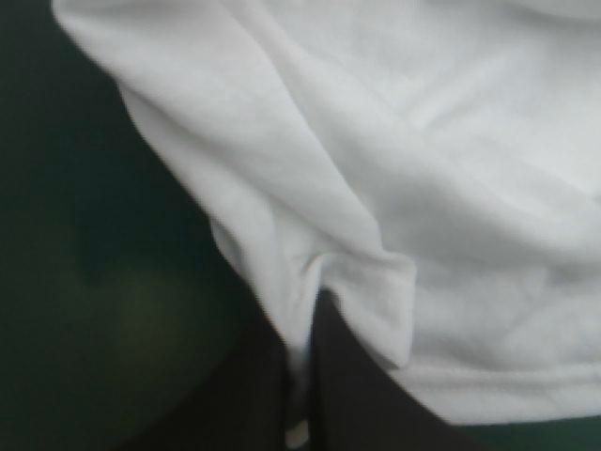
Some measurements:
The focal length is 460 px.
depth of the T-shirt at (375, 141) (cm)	10.7
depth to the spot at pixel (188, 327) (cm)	12.3
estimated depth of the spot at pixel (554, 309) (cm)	12.7
